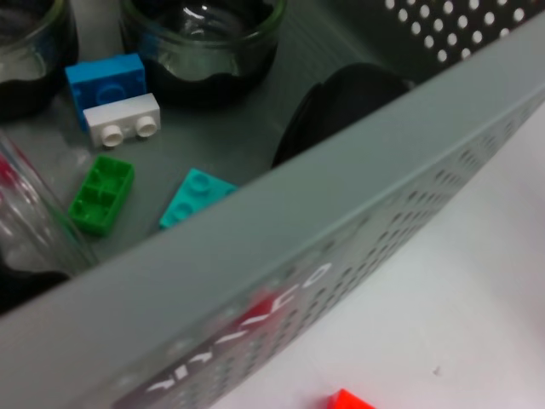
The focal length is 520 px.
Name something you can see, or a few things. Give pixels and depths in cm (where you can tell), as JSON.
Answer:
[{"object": "bin wall", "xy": [383, 170], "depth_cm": 6.3}, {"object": "teacup", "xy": [200, 35]}]

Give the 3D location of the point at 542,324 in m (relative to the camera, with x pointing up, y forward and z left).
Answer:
(-0.051, 0.232, -0.122)

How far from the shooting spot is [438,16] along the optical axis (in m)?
0.248

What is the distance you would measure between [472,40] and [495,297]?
0.117 metres

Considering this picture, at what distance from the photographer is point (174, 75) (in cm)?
23.2

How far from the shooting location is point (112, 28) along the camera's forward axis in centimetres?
27.7

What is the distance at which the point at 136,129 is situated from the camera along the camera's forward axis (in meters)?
0.239

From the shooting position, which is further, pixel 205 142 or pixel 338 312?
pixel 205 142

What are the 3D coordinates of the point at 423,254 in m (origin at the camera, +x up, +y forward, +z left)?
(-0.021, 0.240, -0.072)

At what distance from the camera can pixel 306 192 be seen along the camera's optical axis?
2.37 inches

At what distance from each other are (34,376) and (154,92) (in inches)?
8.40

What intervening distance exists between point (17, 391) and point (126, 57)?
20.3 cm

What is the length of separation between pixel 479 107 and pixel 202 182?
16.5cm

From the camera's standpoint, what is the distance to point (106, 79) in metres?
0.224

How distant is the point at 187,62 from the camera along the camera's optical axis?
8.89 inches

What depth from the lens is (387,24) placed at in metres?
0.274

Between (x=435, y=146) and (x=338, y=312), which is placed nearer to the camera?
(x=435, y=146)

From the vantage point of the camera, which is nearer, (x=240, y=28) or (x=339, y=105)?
(x=339, y=105)
